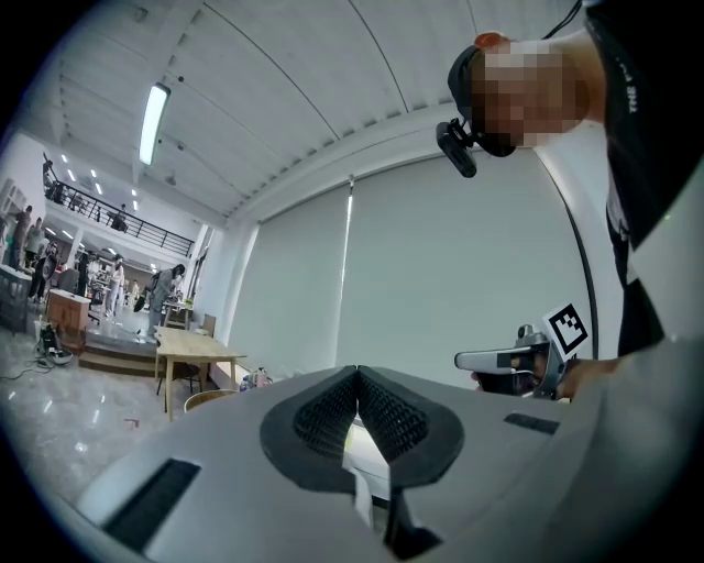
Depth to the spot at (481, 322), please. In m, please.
0.779 m
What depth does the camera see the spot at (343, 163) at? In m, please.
1.462 m
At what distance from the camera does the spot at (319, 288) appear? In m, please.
1.415 m
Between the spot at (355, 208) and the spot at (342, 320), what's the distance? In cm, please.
99.0 cm
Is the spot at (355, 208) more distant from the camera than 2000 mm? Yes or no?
no
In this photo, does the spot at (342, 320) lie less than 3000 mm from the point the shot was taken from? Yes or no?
yes
